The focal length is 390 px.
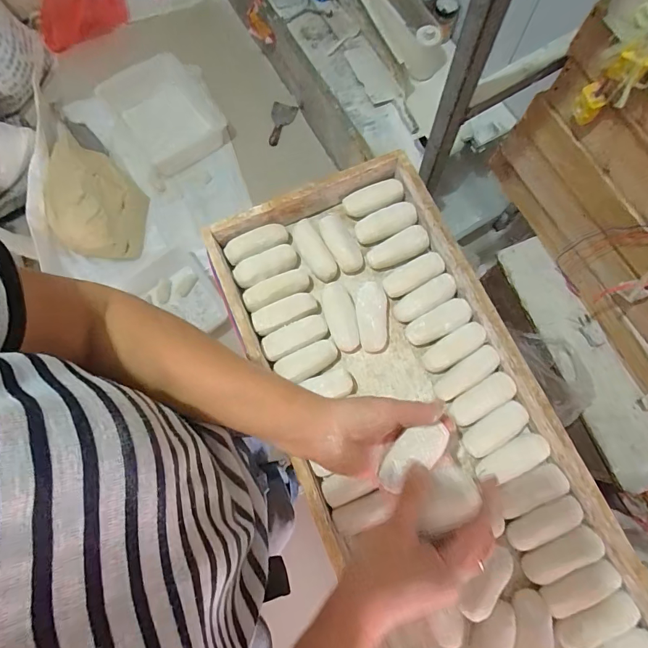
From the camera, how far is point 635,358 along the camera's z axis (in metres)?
0.658

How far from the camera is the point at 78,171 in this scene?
128.4 cm

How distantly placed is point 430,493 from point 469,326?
257 millimetres

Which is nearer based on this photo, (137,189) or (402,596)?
(402,596)

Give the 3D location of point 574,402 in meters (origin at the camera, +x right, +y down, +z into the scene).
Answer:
(0.404, 0.126, 0.631)

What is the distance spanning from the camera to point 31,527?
167 mm

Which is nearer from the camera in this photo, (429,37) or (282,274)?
(282,274)

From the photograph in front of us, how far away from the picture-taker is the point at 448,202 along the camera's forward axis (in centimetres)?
136.8

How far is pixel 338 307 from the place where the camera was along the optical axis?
542 mm

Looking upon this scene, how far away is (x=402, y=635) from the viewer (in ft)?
1.490

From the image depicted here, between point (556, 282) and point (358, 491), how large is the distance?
562 mm

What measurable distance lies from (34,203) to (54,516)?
4.963 feet

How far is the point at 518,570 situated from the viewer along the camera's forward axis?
1.507 ft

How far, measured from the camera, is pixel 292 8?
1167 mm

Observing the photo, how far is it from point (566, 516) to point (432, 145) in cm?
52.0

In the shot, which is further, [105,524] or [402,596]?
[402,596]

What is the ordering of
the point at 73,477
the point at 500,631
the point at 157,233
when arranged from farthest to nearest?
the point at 157,233 > the point at 500,631 > the point at 73,477

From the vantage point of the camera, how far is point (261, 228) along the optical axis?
536 mm

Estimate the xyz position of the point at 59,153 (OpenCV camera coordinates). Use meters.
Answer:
(-0.858, -0.554, 1.273)

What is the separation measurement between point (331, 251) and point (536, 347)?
1.456 ft

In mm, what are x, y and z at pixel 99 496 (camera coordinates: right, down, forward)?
(-110, 85, 193)

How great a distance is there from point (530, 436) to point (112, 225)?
56.41 inches

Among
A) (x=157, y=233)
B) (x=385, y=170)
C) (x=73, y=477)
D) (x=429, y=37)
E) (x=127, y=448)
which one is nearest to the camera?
(x=73, y=477)
